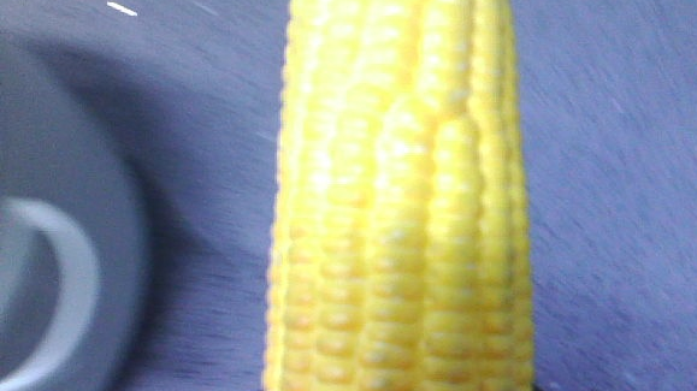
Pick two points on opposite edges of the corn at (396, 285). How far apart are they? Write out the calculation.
True size ≈ 4.1 cm
Edges: (270, 285), (530, 285)
Apparent size = 530 - 270 = 260 px
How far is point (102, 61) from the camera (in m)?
0.37
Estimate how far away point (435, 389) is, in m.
0.08
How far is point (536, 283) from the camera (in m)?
0.32
